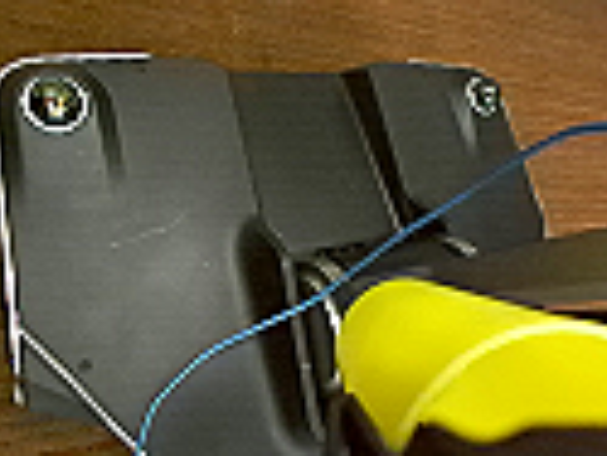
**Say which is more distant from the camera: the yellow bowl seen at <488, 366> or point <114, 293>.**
The more distant is point <114, 293>.

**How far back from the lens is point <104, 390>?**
35.3cm.

